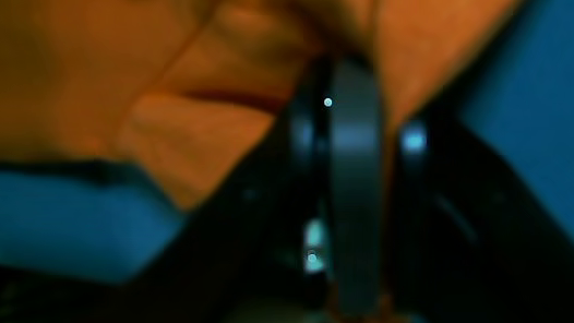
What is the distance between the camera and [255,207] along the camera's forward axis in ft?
0.261

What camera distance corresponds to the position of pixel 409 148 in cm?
9.0

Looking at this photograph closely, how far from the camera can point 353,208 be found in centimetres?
9.2

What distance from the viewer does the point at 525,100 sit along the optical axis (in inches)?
5.40
